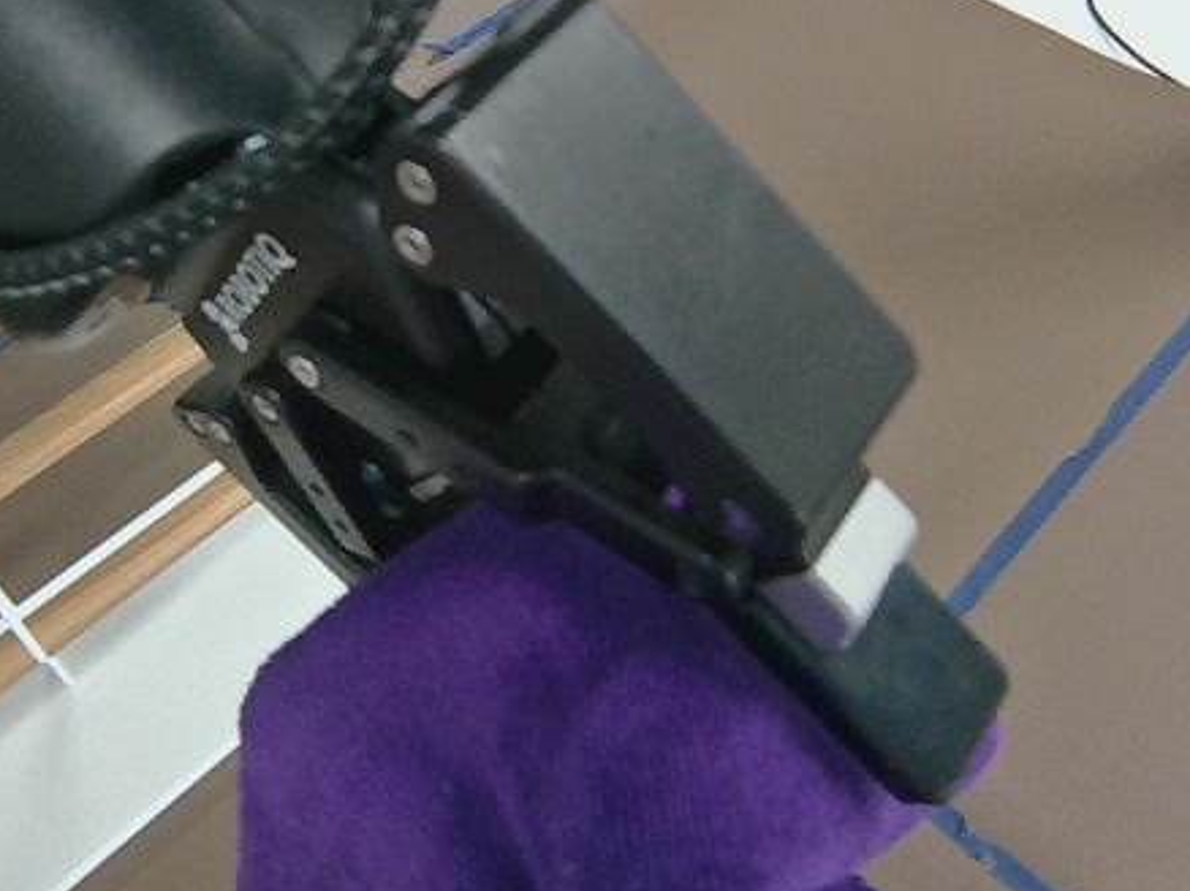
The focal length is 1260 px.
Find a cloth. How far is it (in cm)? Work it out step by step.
Pixel: (525, 772)
Opposite edges: (245, 748), (840, 748)
Apparent size = 840 - 245 = 595 px
True size ≈ 7.2 cm
Depth = focal length · true size / apparent size = 1260 · 7.2 / 595 = 15.2 cm
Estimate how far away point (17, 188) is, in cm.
13.7
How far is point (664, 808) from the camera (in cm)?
14.0
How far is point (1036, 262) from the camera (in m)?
0.596
